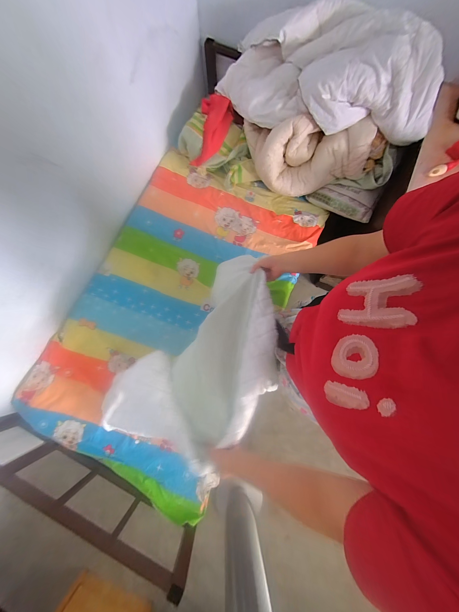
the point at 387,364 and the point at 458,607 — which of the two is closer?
the point at 458,607

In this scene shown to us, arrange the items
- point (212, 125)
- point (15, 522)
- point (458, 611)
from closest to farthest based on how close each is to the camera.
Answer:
point (458, 611) < point (212, 125) < point (15, 522)

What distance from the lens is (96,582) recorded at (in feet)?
3.719

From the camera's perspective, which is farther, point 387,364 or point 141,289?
point 141,289

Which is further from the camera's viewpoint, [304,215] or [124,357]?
[304,215]

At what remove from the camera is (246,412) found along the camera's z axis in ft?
1.703

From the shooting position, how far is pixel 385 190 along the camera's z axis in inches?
36.94

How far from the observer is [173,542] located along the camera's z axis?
1228 mm

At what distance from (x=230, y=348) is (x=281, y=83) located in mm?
1205

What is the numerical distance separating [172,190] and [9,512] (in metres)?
2.253

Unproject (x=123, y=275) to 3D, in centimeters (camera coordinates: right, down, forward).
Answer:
(-51.1, -14.7, 94.5)

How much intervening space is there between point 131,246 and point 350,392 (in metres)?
1.087

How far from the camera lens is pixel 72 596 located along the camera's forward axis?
1.052 m

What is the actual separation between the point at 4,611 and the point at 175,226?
7.797 feet

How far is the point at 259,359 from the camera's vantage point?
0.535m

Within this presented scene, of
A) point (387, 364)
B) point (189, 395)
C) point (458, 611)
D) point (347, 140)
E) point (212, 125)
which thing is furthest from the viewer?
point (212, 125)

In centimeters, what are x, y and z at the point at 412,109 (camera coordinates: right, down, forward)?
(65.6, -70.4, 70.4)

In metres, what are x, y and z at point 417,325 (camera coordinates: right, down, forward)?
(0.190, 0.020, 0.199)

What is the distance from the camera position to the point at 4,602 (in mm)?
1132

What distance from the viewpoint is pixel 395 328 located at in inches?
8.45

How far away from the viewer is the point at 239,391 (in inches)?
21.49

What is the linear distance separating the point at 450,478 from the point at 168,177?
4.606ft

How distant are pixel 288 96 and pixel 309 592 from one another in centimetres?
281.2
